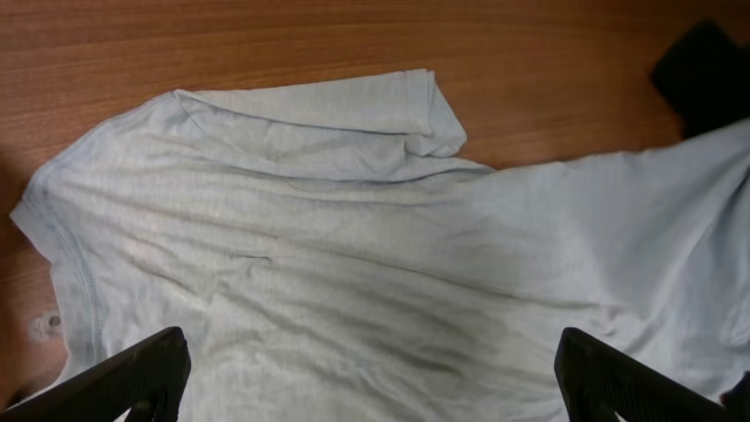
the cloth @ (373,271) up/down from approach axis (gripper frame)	120 mm down.
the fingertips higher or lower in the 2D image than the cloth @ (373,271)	Lower.
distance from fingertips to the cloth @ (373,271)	237 mm.
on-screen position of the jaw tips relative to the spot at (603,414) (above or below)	Above.
